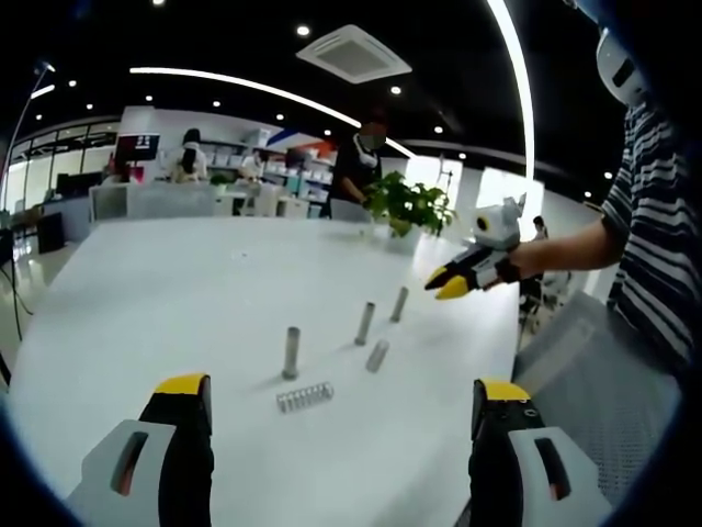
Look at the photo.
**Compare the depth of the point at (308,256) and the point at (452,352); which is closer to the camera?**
The point at (452,352)

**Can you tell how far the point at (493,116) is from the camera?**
Roughly 256.3 cm

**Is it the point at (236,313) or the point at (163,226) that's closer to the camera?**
The point at (236,313)

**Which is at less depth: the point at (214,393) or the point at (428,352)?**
The point at (214,393)

